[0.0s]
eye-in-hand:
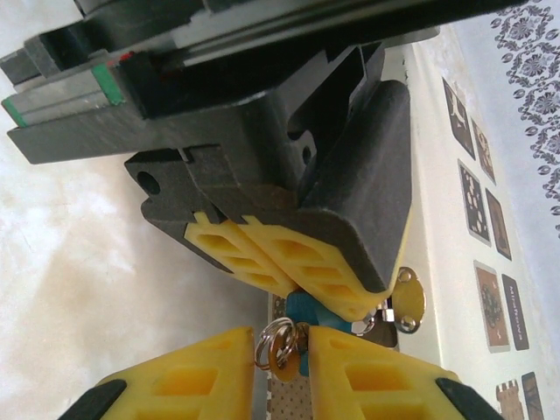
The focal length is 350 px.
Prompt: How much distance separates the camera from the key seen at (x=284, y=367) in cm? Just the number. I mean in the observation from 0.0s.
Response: 9.4

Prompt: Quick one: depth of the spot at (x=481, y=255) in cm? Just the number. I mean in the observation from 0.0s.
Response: 17.1

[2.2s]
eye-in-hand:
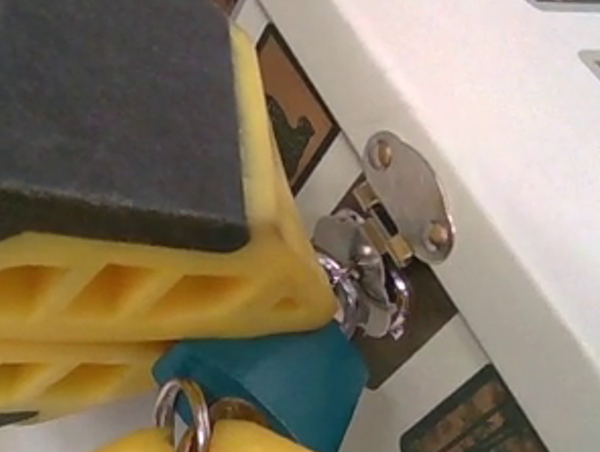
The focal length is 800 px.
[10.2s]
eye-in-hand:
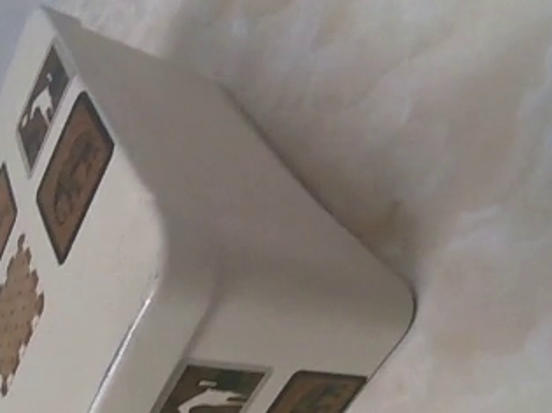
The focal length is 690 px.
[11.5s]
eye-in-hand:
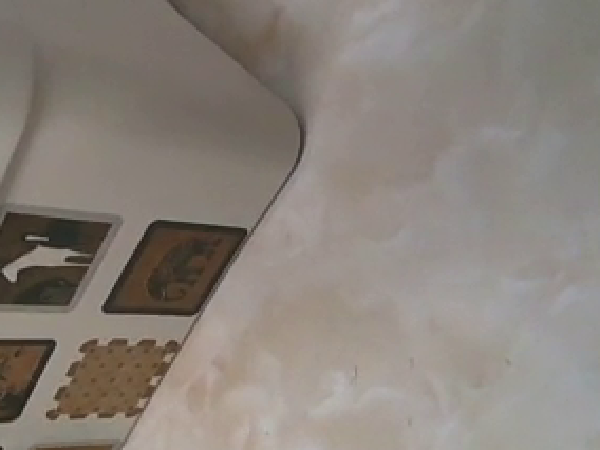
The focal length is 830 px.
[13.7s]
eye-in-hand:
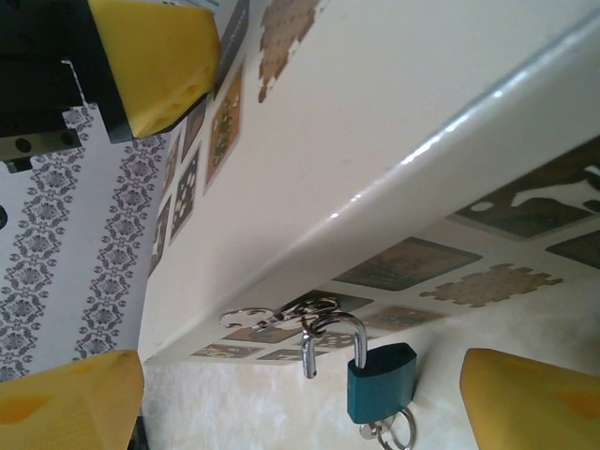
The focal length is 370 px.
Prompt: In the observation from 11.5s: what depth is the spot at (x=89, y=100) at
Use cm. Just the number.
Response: 14.9

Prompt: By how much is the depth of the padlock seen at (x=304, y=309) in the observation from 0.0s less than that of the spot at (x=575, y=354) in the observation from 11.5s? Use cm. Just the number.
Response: 4.5

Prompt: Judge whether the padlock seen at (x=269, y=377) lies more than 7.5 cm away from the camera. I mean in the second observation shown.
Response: yes

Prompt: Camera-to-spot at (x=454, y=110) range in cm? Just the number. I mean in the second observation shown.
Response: 12.9

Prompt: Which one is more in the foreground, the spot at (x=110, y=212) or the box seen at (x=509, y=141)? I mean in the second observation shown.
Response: spot at (x=110, y=212)

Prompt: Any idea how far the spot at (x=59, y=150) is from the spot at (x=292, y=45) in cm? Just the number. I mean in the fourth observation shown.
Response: 7.0

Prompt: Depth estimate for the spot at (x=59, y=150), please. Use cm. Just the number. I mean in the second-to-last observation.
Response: 15.0

